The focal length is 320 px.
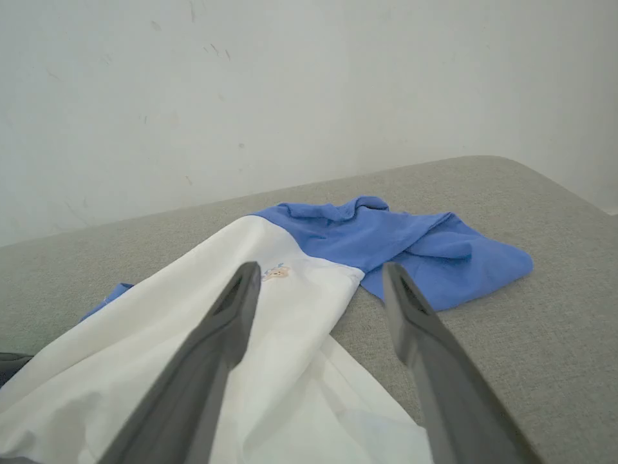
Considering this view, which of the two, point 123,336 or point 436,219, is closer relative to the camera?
point 123,336

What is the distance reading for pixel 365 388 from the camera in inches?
8.25

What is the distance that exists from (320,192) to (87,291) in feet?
0.998

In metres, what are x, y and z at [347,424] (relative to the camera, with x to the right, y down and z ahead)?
(0.023, 0.113, 0.185)

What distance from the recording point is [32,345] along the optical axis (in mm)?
294

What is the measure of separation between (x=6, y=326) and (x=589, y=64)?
951 mm

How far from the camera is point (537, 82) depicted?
566 millimetres

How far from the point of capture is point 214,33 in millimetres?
515

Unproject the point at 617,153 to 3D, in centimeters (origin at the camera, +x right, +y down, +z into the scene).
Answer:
(68.0, -17.4, 65.1)

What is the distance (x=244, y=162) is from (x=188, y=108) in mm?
136

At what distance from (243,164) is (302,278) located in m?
0.420

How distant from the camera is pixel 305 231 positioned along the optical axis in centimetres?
32.3

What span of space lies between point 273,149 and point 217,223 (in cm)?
25.4

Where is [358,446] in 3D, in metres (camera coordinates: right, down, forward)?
(0.027, 0.117, 0.172)

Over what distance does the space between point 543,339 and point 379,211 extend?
16.5 cm

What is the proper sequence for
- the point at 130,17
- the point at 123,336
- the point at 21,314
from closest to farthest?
the point at 123,336
the point at 21,314
the point at 130,17

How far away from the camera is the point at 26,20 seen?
1.622 ft

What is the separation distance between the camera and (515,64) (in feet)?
1.797

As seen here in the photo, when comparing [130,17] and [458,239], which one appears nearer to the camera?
[458,239]

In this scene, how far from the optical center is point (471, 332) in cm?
22.8

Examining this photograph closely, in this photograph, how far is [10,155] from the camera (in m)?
0.614

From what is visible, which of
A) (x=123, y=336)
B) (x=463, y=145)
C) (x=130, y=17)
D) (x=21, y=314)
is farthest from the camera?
(x=463, y=145)

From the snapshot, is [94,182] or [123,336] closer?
[123,336]
